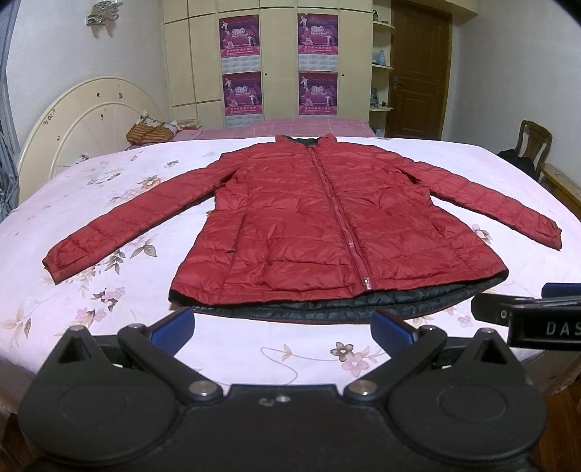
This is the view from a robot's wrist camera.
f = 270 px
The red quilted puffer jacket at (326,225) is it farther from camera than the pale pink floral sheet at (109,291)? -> Yep.
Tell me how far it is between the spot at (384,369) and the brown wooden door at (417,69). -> Close to 148.6 in.
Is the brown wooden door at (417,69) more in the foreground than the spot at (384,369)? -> Nope.
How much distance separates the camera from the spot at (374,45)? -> Looks like 96.6 in.
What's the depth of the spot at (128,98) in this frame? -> The camera is 68.8 in from the spot at (128,98).
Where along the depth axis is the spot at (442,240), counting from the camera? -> Roughly 15.8 in.
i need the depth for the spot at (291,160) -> 25.8 in from the camera.
